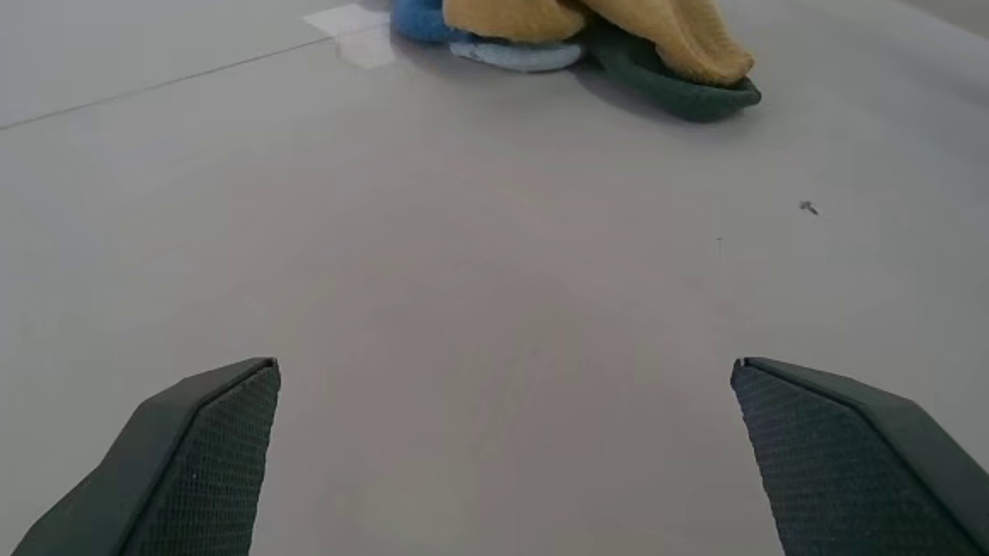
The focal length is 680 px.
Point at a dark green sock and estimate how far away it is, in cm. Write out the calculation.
Position in the image: (623, 55)
Endpoints: (586, 47), (741, 109)
Span in pixels = √((741 − 586)² + (109 − 47)²) = 167 px
Real span ≈ 7.8 cm
Distance from the camera = focal length × real span / span in pixels = 680 × 7.8 / 167 = 31.8 cm
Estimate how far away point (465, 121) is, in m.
0.287
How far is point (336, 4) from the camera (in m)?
0.348
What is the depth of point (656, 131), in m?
0.298
